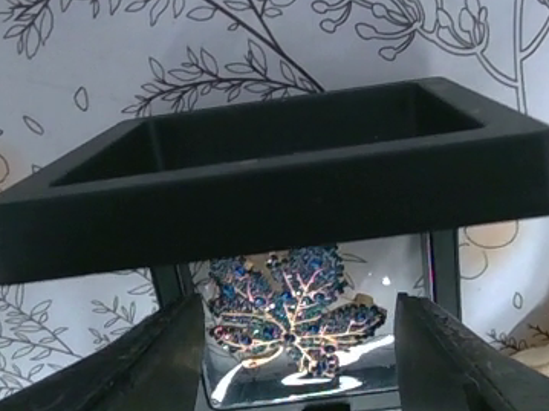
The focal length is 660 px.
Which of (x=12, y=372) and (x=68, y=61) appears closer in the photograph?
(x=68, y=61)

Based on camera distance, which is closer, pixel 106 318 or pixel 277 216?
pixel 277 216

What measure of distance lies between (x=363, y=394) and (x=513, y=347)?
0.136ft

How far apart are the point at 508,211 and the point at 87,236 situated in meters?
0.05

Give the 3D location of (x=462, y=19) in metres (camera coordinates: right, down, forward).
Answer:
(0.039, -0.039, 0.137)

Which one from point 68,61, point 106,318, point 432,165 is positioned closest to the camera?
point 432,165

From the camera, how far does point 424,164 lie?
0.08 m

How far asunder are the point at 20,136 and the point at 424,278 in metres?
0.10

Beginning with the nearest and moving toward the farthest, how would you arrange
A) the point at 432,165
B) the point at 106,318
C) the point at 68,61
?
the point at 432,165 < the point at 68,61 < the point at 106,318

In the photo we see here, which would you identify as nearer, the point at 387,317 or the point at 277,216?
the point at 277,216

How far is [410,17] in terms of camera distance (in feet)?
0.45

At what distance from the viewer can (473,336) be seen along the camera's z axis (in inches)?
4.31

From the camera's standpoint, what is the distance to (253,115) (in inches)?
5.09

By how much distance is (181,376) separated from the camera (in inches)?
4.96

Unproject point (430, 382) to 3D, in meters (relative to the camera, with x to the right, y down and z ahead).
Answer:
(0.024, 0.027, 0.099)

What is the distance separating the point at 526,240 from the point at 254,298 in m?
0.07

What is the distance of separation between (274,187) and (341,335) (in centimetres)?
8.2

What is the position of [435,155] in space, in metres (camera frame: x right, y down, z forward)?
(0.019, -0.006, 0.076)

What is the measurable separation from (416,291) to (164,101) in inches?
2.78

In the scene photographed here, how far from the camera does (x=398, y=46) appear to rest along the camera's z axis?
5.47 inches

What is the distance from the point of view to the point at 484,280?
6.21 inches

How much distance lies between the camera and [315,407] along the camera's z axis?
158 millimetres

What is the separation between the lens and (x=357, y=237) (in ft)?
0.26
